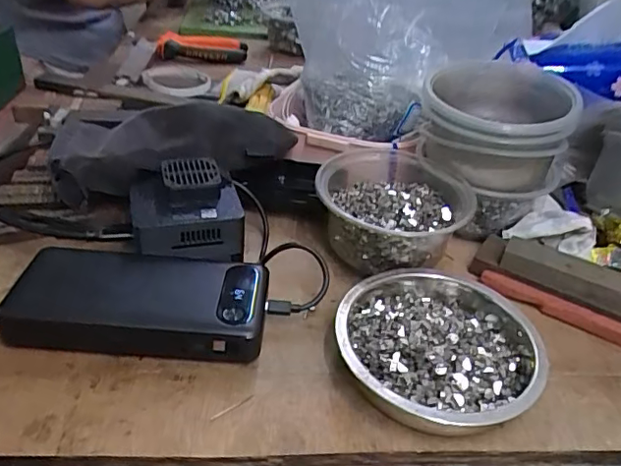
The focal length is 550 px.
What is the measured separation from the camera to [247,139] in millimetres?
453

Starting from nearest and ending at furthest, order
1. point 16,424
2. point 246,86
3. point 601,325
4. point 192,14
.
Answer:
point 16,424, point 601,325, point 246,86, point 192,14

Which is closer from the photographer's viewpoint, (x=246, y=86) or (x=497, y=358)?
(x=497, y=358)

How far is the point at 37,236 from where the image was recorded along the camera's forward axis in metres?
0.408

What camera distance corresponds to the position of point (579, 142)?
0.487 m

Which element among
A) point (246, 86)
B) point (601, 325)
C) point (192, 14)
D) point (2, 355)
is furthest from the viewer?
point (192, 14)

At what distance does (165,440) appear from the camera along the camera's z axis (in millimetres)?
287

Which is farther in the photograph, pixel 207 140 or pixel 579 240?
pixel 207 140

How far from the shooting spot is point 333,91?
0.512m

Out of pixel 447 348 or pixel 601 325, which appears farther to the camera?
pixel 601 325

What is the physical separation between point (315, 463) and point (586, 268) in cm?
23.6

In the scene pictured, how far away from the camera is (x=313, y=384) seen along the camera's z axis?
0.324m

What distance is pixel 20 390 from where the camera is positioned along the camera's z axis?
306mm

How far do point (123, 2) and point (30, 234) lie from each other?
0.984 m

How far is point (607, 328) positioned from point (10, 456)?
0.373m

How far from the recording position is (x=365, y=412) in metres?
0.312

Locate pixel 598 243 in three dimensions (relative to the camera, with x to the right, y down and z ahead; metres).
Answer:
(0.220, 0.008, 0.417)

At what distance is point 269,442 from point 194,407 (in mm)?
48

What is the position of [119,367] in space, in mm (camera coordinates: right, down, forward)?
(-114, 80, 326)

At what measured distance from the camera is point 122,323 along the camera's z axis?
32.2 cm

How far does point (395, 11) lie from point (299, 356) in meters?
0.311

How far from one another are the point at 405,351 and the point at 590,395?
0.124m

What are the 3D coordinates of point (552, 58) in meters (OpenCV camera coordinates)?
(0.209, -0.151, 0.474)
